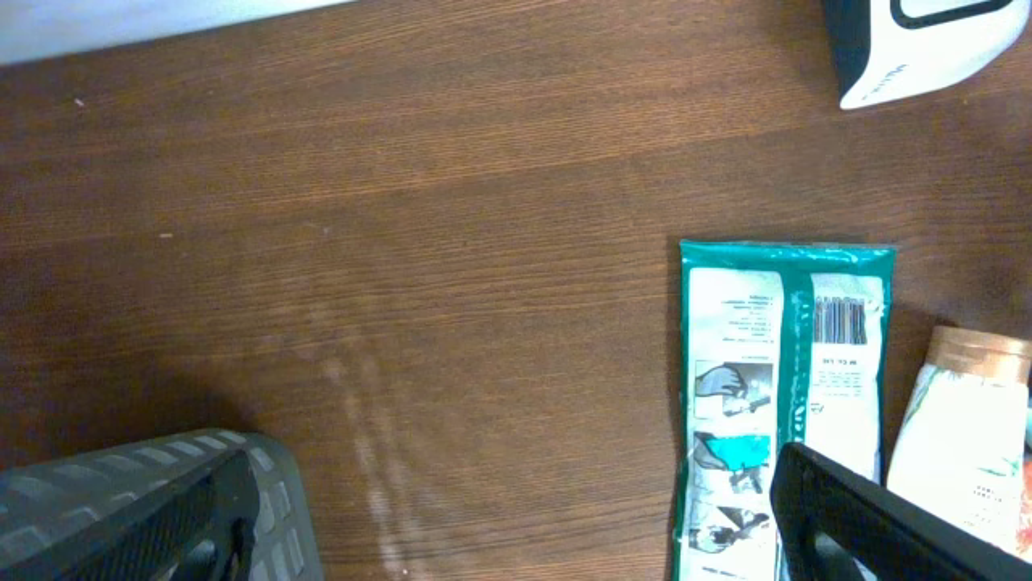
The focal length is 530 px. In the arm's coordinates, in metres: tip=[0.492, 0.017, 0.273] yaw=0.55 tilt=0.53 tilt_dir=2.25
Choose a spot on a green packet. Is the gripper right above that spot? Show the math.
Green packet: at (786, 304)
Spot straight below the gripper: (545, 364)
Error right in the image ≈ 0.159 m
Error up in the image ≈ 0.042 m
Image right, in the arm's axes = (cos(yaw), sin(yaw)) = (cos(0.55), sin(0.55)) = (0.853, 0.523)
Image up, in the arm's axes = (-sin(yaw), cos(yaw)) = (-0.523, 0.853)
Move = error right · image right + error up · image up = 0.159 · (0.853, 0.523) + 0.042 · (-0.523, 0.853) = (0.114, 0.119) m
New position = tip + move = (0.492, 0.017) + (0.114, 0.119) = (0.606, 0.136) m
Length of the move = √(0.114² + 0.119²) = 0.165 m
Lined up (within 0.02 m)? 0.165 ≥ 0.02, so no
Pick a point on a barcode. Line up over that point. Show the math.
Barcode: at (840, 320)
Spot straight below the gripper: (545, 364)
Error right in the image ≈ 0.195 m
Error up in the image ≈ 0.032 m
Image right, in the arm's axes = (cos(yaw), sin(yaw)) = (cos(0.55), sin(0.55)) = (0.853, 0.523)
Image up, in the arm's axes = (-sin(yaw), cos(yaw)) = (-0.523, 0.853)
Move = error right · image right + error up · image up = 0.195 · (0.853, 0.523) + 0.032 · (-0.523, 0.853) = (0.150, 0.129) m
New position = tip + move = (0.492, 0.017) + (0.150, 0.129) = (0.642, 0.146) m
Length of the move = √(0.150² + 0.129²) = 0.198 m
Lined up to begin with (within 0.02 m)? 0.198 ≥ 0.02, so no
